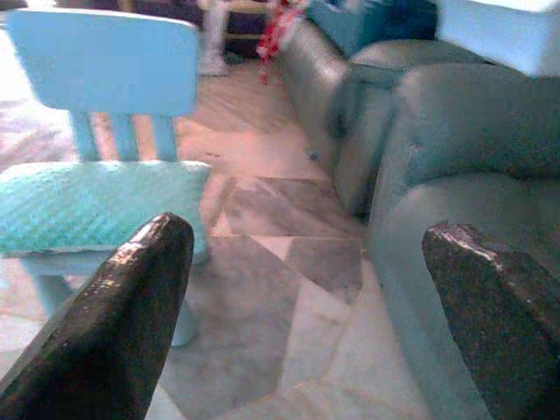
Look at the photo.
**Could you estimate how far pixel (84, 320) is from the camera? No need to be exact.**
0.06 metres

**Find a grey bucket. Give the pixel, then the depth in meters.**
Not in the image

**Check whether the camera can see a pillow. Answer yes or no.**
Yes

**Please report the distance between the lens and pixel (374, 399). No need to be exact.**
0.82 metres

